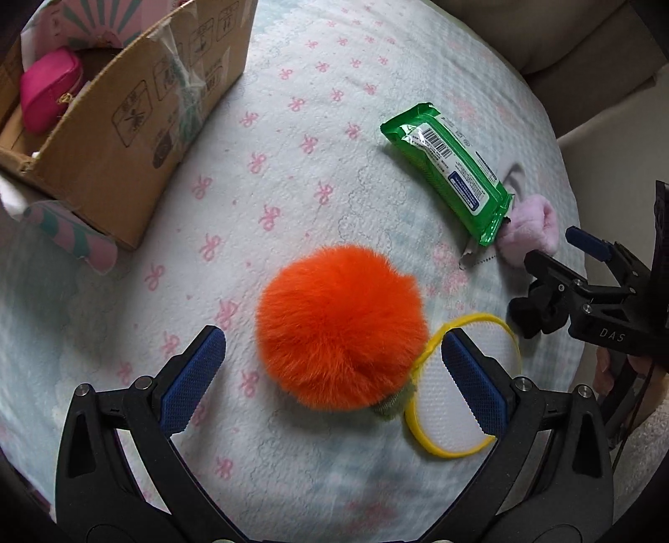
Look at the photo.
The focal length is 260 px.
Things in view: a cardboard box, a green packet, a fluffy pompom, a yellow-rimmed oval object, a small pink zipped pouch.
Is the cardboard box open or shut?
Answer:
The cardboard box is open, with things visible inside it.
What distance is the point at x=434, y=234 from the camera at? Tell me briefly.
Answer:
About 0.179 m.
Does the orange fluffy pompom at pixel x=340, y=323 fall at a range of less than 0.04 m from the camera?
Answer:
No
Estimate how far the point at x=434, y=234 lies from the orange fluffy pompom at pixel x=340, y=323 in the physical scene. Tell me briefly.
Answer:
0.126 m
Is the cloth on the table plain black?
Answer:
No, it is a pale cloth with little pink bow shapes on it.
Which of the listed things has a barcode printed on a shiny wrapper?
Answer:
Packet
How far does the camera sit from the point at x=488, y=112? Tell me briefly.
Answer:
Somewhere near 0.252 m.
